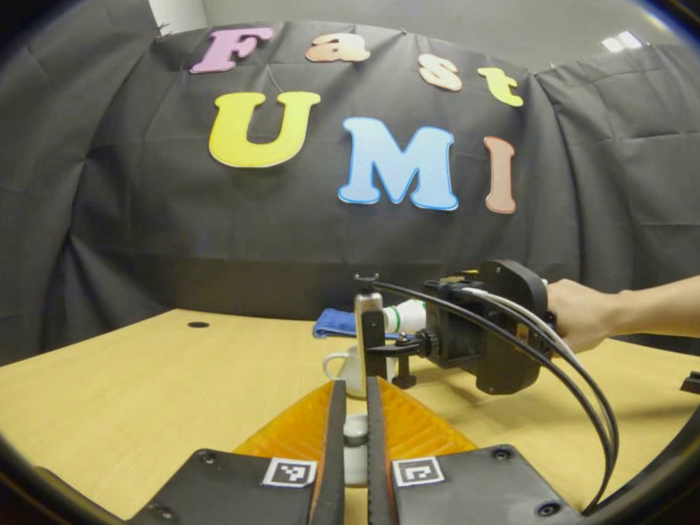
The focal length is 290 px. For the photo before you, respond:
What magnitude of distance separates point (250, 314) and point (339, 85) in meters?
0.894

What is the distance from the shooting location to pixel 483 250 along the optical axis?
84.8cm

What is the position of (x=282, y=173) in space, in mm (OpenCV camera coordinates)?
(-195, -289, 763)

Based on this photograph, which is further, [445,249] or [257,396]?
[445,249]

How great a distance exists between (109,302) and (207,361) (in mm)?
575

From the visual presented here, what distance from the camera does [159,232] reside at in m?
0.705

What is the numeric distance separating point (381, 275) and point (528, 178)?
72.1cm

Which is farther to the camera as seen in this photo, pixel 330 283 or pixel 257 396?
pixel 330 283

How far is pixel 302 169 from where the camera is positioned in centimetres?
77.2

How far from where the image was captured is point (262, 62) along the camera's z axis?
0.750 m

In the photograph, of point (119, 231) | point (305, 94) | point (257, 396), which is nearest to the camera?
point (257, 396)

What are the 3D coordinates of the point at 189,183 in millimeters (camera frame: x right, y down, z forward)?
(-479, -265, 716)

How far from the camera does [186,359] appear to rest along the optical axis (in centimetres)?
41.5

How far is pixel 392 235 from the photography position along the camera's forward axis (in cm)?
80.7

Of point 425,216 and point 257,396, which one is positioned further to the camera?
point 425,216

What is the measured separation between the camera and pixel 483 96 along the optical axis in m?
0.866

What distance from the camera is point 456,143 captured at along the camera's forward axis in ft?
2.755

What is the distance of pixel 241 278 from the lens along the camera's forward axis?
76.7 cm

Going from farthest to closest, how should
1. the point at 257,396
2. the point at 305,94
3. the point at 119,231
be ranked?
1. the point at 305,94
2. the point at 119,231
3. the point at 257,396

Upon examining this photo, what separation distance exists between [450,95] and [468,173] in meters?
0.377

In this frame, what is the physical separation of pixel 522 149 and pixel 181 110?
1.266 metres

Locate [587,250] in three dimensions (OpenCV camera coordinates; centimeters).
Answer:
(88.0, -4.9, 77.8)

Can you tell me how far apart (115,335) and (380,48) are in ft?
4.464
